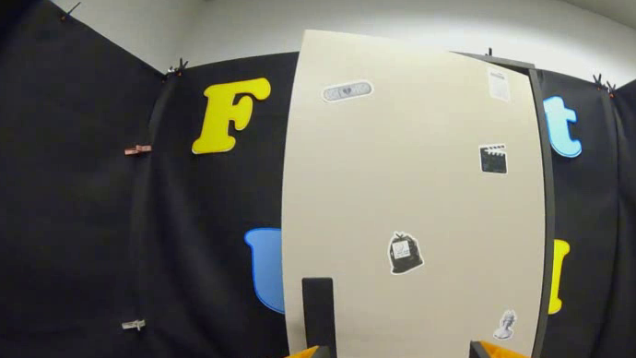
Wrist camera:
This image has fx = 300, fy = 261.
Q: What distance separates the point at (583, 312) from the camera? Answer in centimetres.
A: roughly 65.4cm
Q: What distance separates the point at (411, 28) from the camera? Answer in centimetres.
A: roughly 112.8cm
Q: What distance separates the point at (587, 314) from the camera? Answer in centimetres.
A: roughly 64.7cm
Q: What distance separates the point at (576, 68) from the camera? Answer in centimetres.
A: roughly 93.0cm
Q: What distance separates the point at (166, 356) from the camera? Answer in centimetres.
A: roughly 85.5cm
